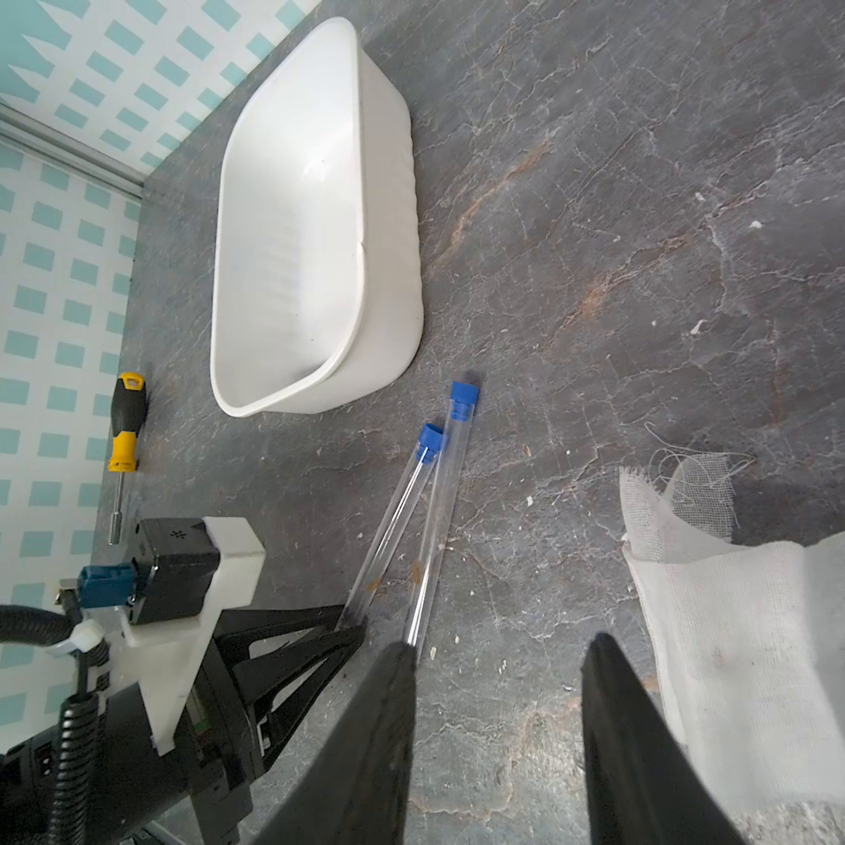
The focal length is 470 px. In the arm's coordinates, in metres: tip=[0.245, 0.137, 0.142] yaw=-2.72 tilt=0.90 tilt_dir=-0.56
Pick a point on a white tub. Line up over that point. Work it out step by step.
White tub: pixel (317, 289)
Going straight down, the gripper lands at: (660, 612)
Gap right in the image ≈ -0.266 m
Gap up in the image ≈ 0.210 m
Image right, in the arm's axes = (cos(yaw), sin(yaw)) = (cos(-2.72), sin(-2.72)) = (-0.912, -0.409)
Image up, in the arm's axes = (-sin(yaw), cos(yaw)) = (0.409, -0.912)
Move = gap right * image right + gap up * image up = -0.266 * (-0.912, -0.409) + 0.210 * (0.409, -0.912) = (0.328, -0.083) m
Goal = tip + move = (0.245, 0.137) + (0.328, -0.083) = (0.573, 0.054) m
Distance to move = sqrt(0.328^2 + (-0.083)^2) = 0.338 m
Lined up before the move (within 0.02 m)? 0.338 >= 0.02, so no
